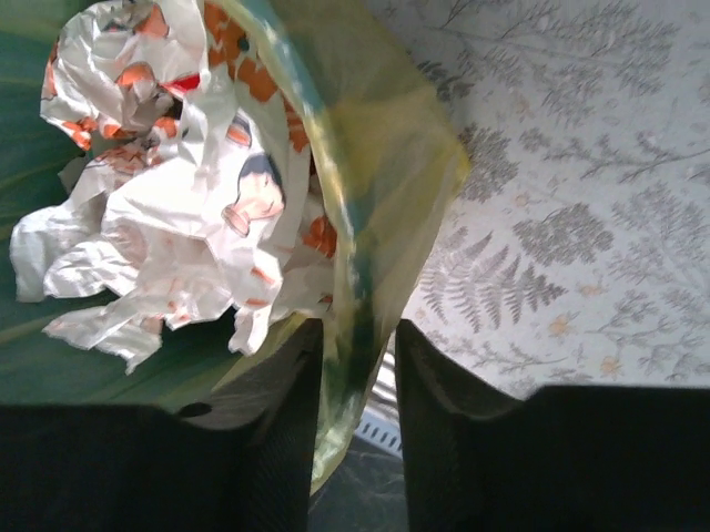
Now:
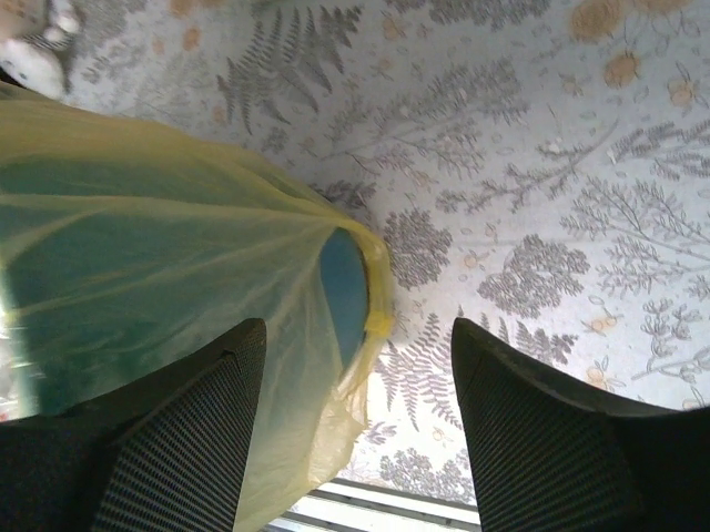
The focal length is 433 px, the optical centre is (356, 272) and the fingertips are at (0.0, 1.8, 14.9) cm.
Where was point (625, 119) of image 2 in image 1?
out of view
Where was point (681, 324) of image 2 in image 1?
[642, 312]
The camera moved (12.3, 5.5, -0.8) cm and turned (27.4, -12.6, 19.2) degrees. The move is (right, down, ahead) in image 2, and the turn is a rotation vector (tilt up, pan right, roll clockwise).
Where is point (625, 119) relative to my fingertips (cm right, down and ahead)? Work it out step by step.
Match in image 1: out of view, so can't triangulate
Estimated depth ≈ 27.3 cm
Right of the camera ≈ 17.2 cm
Down from the camera ≈ -9.8 cm
From the fingertips = (right, down, depth) - fingertips = (17.2, -9.8, 27.3) - (0.0, 1.8, 14.9) = (17.2, -11.6, 12.4) cm
Between the fingers? no
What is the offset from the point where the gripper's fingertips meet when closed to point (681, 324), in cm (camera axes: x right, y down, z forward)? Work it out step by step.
Match in image 1: (642, 312)
Lens distortion: small
With the camera's turn undone = (642, 312) rotated by (-27.4, 12.6, -19.2) degrees = (895, 418)
Disparity in x = 895 - 681 = 214 px
Pixels from centre = 895 - 356 = 539 px
Depth = (focal length · move right - pixels from centre · move ahead) / disparity = (433 · 12.3 - 539 · (-0.8)) / 214 = (5325.9 - (-431.2)) / 214 = 5757.1 / 214 = 26.9 cm
Right of the camera ≈ 20.5 cm
Down from the camera ≈ 3.3 cm
From the fingertips = (right, down, depth) - fingertips = (20.5, 3.3, 26.9) - (0.0, 1.8, 14.9) = (20.5, 1.5, 12.0) cm
Between the fingers? no
